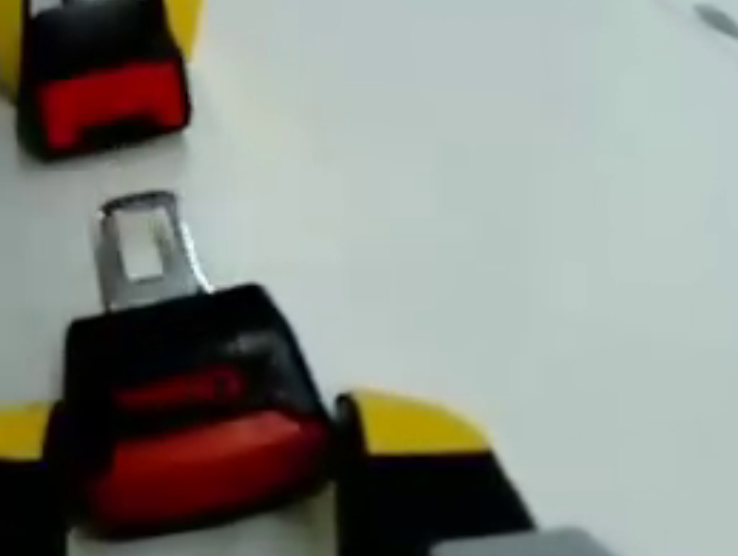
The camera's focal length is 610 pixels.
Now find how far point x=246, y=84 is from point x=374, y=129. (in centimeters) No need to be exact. 5cm or so.
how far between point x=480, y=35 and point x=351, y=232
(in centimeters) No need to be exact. The distance is about 14cm.
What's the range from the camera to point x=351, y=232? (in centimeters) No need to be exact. Somewhere near 17cm.
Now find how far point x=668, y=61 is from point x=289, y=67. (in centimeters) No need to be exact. Straight line: 21cm.
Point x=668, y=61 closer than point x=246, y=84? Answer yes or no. No
